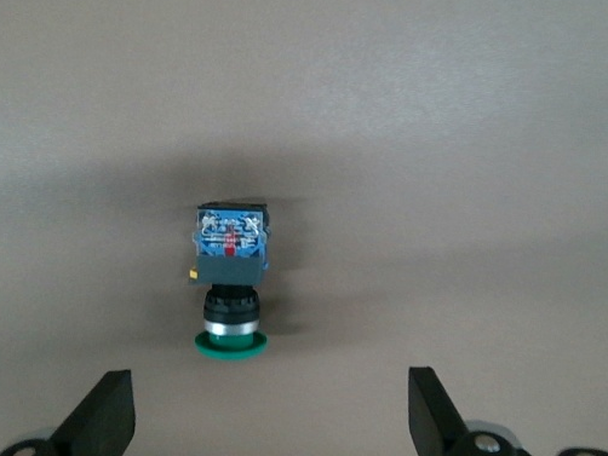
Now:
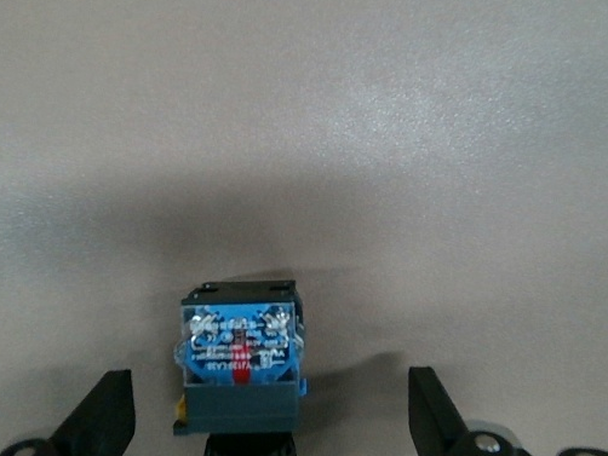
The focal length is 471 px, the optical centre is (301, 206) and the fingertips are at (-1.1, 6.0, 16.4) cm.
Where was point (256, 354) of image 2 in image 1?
[238, 240]
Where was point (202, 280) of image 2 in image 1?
[210, 199]
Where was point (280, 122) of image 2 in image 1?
[276, 108]
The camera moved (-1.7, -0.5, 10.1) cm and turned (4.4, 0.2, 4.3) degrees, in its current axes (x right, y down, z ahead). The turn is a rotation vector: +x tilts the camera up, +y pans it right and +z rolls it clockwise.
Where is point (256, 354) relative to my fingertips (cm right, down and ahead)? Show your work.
Match in image 1: (238, 240)
Lens distortion: small
With the camera's turn undone = (238, 240) rotated by (-4.4, -0.2, -4.3) degrees = (240, 281)
Parallax in y = 281 − 354 = -73 px
Pixels from centre = 281 − 206 = 75 px
Depth = (focal length × move down − pixels from centre × move ahead) / parallax = (471 × (-0.5) − 75 × 10.1) / (-73) = (-235.5 − 757.5) / (-73) = -993 / (-73) = 13.6 cm
Right of the camera = (x − centre x) × depth / focal length = (256 − 301) × 13.6 / 471 = -1.3 cm
Down from the camera = (y − centre y) × depth / focal length = (354 − 206) × 13.6 / 471 = 4.3 cm
Offset = (right, down, depth) − fingertips = (-1.3, 4.3, 13.6) − (-1.1, 6.0, 16.4) = (-0.2, -1.7, -2.8) cm
Would closing now pinch that exact spot? no
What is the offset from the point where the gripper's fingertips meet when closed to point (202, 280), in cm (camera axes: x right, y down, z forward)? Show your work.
Match in image 1: (210, 199)
Lens distortion: small
With the camera's turn undone = (210, 199) rotated by (-4.4, -0.2, -4.3) degrees = (209, 242)
Parallax in y = 242 − 280 = -38 px
Pixels from centre = 242 − 206 = 36 px
Depth = (focal length × move down − pixels from centre × move ahead) / parallax = (471 × (-0.5) − 36 × 10.1) / (-38) = (-235.5 − 363.6) / (-38) = -599.1 / (-38) = 15.8 cm
Right of the camera = (x − centre x) × depth / focal length = (202 − 301) × 15.8 / 471 = -3.3 cm
Down from the camera = (y − centre y) × depth / focal length = (280 − 206) × 15.8 / 471 = 2.5 cm
Offset = (right, down, depth) − fingertips = (-3.3, 2.5, 15.8) − (-1.1, 6.0, 16.4) = (-2.2, -3.5, -0.6) cm
Would closing now pinch that exact spot? no
